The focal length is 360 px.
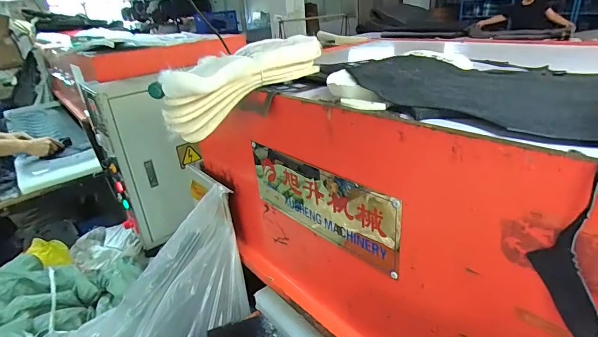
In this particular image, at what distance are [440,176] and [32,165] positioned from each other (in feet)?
5.032

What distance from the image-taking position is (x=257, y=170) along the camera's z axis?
57.4 centimetres

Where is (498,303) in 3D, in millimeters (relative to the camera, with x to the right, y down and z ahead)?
(174, 118, 314)

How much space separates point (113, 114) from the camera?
953mm

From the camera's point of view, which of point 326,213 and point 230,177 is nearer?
point 326,213

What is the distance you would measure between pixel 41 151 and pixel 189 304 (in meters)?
1.165

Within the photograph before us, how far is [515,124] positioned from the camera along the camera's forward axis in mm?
284

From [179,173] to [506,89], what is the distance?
95.4 cm

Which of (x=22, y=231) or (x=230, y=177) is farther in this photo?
(x=22, y=231)

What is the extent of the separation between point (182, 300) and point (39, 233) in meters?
2.288

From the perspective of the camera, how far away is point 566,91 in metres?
0.346

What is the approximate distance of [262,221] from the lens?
0.634 m

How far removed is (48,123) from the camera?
2.054 m

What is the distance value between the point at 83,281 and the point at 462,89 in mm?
1098

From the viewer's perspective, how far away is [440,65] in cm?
48.1

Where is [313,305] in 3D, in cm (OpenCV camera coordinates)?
(2.3, 21.0, 55.0)

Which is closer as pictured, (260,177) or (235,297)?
(260,177)

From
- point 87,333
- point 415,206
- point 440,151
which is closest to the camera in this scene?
point 440,151

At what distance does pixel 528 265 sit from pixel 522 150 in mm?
94

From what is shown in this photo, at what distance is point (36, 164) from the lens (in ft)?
4.448

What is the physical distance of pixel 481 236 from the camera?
0.305 meters

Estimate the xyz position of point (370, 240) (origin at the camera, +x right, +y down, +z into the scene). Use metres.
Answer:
(0.083, 0.083, 0.416)

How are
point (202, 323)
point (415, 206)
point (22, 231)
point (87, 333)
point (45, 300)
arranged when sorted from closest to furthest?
1. point (415, 206)
2. point (202, 323)
3. point (87, 333)
4. point (45, 300)
5. point (22, 231)
